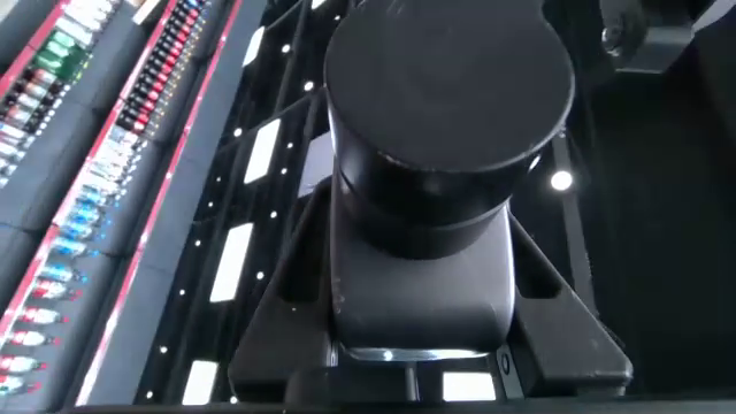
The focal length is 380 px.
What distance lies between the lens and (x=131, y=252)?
2501mm

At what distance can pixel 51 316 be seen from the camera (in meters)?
2.112

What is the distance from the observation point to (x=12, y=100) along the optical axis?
1.953m

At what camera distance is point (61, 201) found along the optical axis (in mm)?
2202

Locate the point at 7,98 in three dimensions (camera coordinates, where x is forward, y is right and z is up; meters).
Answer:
(1.938, -1.891, 0.561)

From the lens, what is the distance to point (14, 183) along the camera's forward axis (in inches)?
79.75

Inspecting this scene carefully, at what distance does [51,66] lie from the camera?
6.946 feet

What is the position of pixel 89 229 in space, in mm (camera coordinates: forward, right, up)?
(2296, -1733, -150)

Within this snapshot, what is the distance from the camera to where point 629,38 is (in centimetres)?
20.4

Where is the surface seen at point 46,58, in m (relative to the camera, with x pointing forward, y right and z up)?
(2.107, -1.835, 0.840)

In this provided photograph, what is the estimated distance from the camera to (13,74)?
6.254ft

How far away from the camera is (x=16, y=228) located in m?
2.030
